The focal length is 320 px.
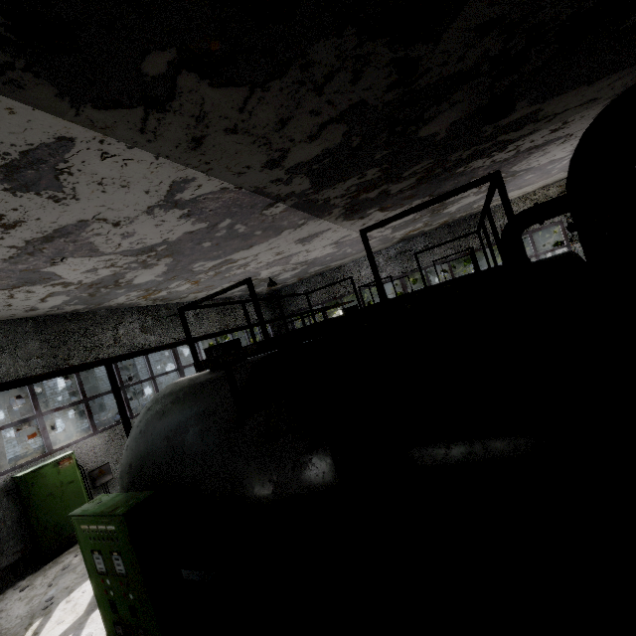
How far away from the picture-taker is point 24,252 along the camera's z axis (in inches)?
234

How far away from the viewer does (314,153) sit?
5.69m

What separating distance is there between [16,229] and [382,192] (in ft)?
25.9

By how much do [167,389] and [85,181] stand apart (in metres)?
3.75

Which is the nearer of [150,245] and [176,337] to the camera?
[150,245]

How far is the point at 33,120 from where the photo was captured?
10.8ft

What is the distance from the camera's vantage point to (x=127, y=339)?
12680 mm

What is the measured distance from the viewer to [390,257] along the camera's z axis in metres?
18.8

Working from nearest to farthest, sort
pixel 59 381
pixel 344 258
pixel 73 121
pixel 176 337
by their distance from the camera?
pixel 73 121
pixel 176 337
pixel 344 258
pixel 59 381

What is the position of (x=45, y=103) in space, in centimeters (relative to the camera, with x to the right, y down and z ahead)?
(-270, -212, 315)

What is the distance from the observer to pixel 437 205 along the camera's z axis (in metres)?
12.4

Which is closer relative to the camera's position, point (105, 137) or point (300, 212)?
point (105, 137)

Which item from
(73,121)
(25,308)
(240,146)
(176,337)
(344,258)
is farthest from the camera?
(344,258)

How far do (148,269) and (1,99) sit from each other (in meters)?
6.52

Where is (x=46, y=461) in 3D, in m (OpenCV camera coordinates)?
(-8.03, 4.24, 9.39)

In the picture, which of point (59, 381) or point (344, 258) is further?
point (59, 381)

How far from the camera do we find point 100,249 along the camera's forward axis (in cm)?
687

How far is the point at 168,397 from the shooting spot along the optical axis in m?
5.78

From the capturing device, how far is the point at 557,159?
37.0 feet

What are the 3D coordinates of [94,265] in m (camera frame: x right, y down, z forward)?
(-5.36, -1.25, 7.64)

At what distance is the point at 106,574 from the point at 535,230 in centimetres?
1949

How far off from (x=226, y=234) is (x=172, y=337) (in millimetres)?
8163

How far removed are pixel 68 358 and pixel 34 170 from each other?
890 cm
